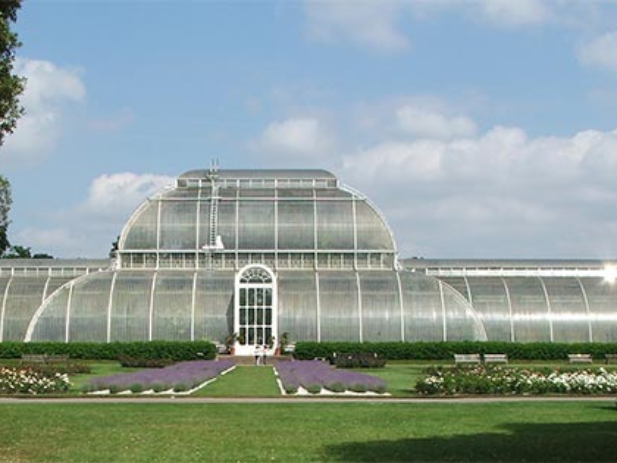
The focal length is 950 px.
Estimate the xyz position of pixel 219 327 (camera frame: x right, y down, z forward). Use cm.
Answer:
(-664, 714, 7091)

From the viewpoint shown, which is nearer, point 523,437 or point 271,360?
point 523,437

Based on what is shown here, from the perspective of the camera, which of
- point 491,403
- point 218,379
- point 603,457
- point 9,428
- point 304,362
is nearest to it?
point 603,457

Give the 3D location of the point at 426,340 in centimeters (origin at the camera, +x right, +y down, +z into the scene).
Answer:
(863, 794, 6992)

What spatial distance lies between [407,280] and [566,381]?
38203 mm

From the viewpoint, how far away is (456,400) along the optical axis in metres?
32.8

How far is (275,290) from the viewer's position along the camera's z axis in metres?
72.3

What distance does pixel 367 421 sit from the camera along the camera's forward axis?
24.3 metres

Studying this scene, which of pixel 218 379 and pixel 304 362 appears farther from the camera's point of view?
pixel 304 362

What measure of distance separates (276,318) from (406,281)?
34.9ft

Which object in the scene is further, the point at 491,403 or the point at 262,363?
the point at 262,363

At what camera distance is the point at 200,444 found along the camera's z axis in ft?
63.1

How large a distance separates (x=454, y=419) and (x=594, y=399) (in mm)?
11161

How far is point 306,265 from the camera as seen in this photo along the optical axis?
79374mm

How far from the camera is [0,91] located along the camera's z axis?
17850mm

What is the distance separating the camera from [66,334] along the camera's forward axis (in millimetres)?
69257

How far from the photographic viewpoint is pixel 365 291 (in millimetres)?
72367

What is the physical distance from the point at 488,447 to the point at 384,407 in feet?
34.2

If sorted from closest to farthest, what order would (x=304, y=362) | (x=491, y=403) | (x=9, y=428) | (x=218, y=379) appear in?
(x=9, y=428), (x=491, y=403), (x=218, y=379), (x=304, y=362)

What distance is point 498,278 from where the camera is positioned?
7720 cm

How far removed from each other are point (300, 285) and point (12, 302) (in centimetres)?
2188

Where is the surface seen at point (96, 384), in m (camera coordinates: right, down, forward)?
(-8.27, 5.96, 36.78)

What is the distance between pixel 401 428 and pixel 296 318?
48782mm
